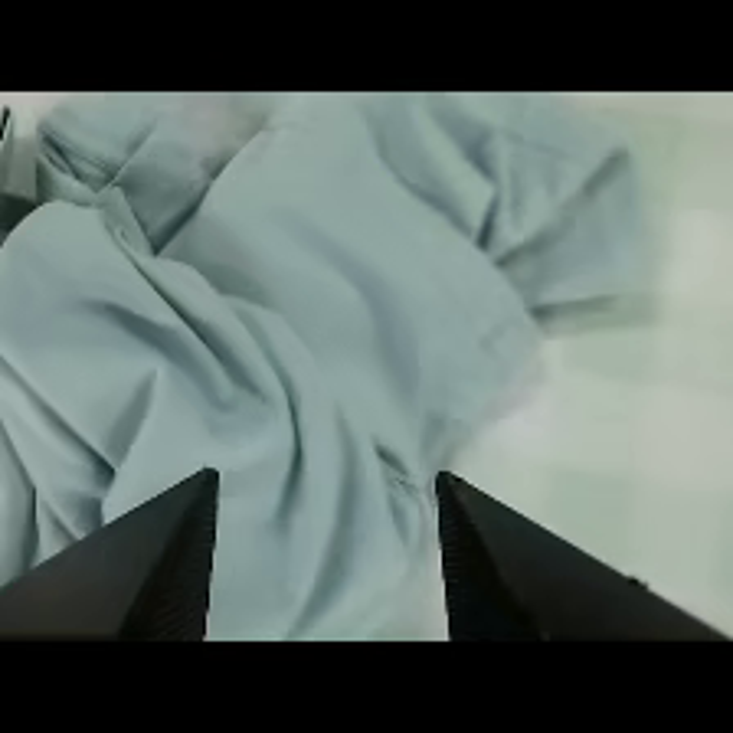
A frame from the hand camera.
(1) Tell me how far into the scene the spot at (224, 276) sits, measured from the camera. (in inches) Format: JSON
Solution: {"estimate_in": 12.9}
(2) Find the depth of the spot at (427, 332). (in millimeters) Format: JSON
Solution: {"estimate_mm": 326}
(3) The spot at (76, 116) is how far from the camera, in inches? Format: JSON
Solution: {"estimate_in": 13.0}
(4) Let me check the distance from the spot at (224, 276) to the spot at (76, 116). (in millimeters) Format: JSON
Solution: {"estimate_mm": 93}
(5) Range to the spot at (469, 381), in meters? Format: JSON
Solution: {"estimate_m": 0.331}
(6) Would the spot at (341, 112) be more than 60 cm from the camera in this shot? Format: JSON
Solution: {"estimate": false}
